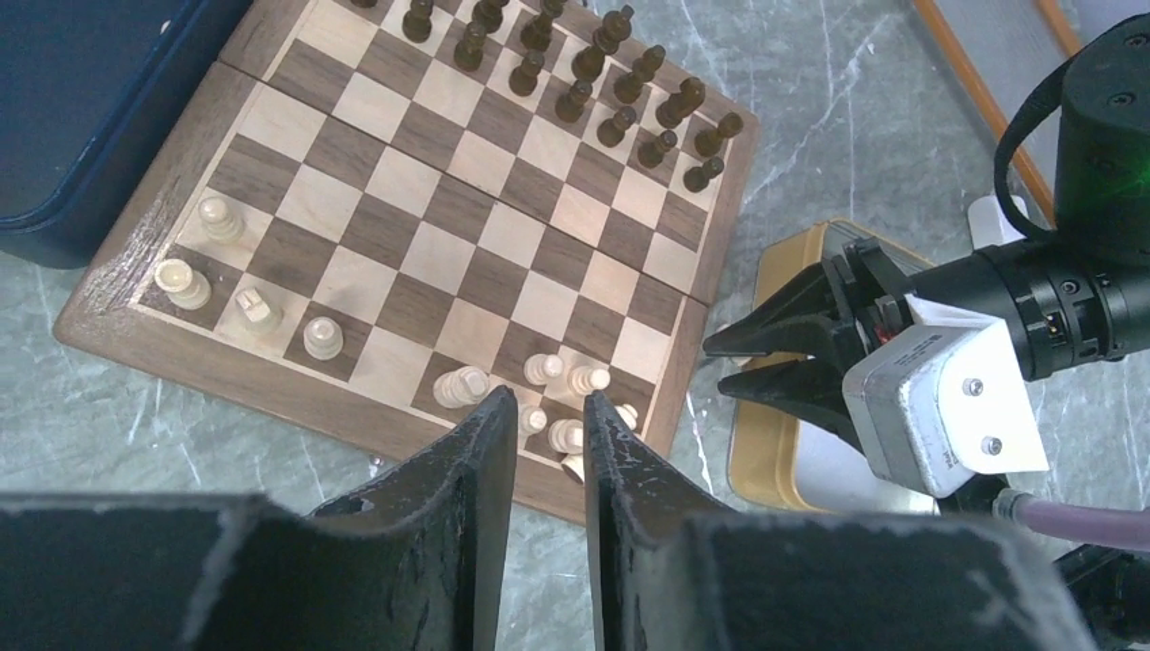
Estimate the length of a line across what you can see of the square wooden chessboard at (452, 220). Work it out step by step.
Physical size: about 28.7 cm
Edge pixels: (178, 123), (706, 310)
Size in pixels = sqrt((706 - 178)^2 + (310 - 123)^2) = 560 px
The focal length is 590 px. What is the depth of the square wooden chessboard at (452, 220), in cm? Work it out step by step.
Distance from the camera = focal length * physical size / size in pixels = 590 * 28.7 / 560 = 30.2 cm
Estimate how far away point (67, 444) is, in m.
0.25
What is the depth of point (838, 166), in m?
0.45
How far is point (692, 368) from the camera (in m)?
0.35
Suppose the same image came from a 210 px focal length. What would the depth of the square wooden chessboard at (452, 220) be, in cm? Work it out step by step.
Distance from the camera = focal length * physical size / size in pixels = 210 * 28.7 / 560 = 10.8 cm
